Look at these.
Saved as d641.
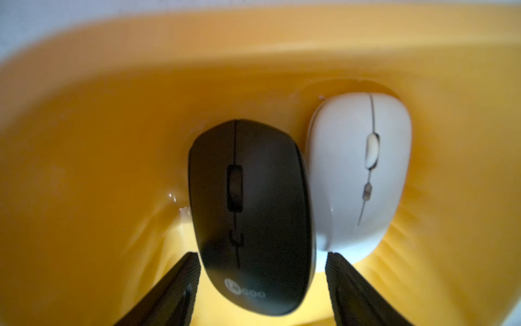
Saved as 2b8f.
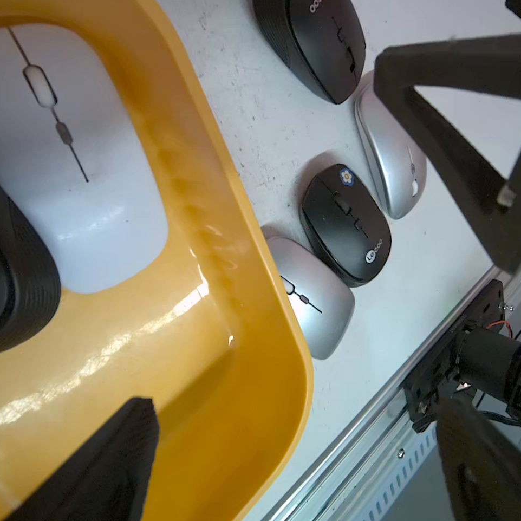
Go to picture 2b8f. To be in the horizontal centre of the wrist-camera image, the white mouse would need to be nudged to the right.
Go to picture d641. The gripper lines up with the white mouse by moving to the right.
